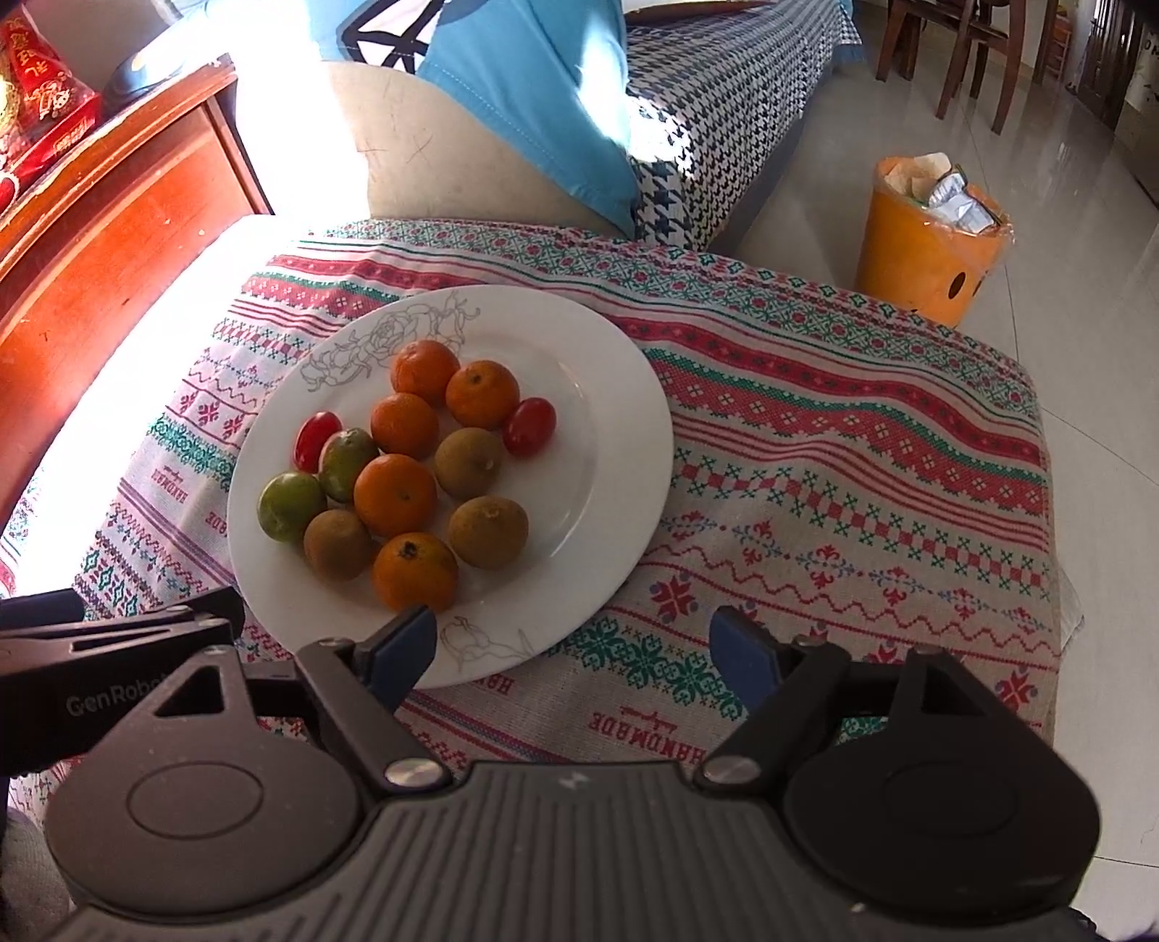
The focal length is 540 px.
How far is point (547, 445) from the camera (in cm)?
22.5
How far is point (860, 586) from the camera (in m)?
0.181
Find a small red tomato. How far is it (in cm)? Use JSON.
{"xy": [529, 427], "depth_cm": 21.5}
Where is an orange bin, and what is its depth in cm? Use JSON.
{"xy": [923, 266], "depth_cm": 49.6}
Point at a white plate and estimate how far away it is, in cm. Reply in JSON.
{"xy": [593, 492], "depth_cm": 20.8}
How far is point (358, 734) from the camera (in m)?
0.062
